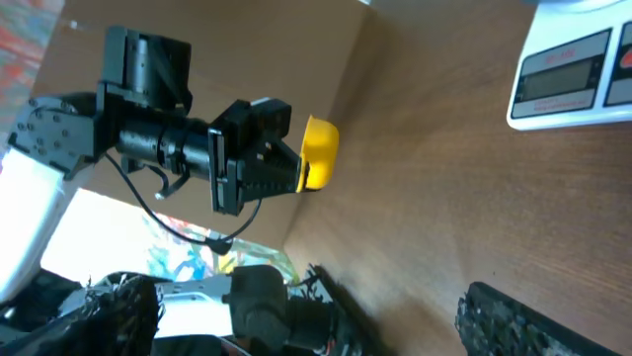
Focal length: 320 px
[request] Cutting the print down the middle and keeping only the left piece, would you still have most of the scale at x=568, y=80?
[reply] no
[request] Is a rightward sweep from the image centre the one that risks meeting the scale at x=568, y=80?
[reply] yes
